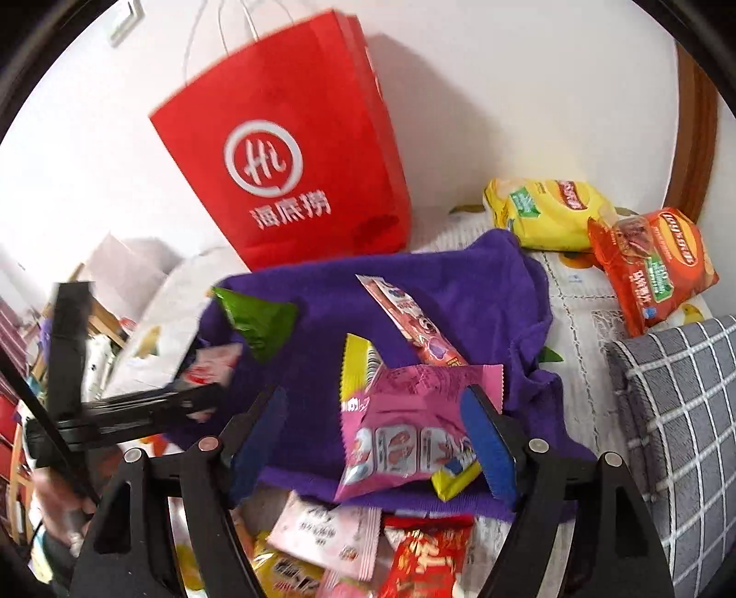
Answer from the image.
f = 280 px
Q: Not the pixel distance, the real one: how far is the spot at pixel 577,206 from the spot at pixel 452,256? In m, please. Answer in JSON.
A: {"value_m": 0.171}
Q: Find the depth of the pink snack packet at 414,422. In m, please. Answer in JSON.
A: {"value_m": 0.130}
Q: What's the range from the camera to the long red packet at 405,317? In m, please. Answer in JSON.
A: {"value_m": 0.216}
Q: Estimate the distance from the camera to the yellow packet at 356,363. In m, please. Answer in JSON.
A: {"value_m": 0.174}
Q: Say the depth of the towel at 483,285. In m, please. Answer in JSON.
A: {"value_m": 0.239}
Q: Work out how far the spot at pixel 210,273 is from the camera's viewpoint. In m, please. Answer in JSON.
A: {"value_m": 0.432}
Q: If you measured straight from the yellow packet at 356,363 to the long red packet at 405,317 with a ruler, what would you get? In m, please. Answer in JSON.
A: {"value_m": 0.061}
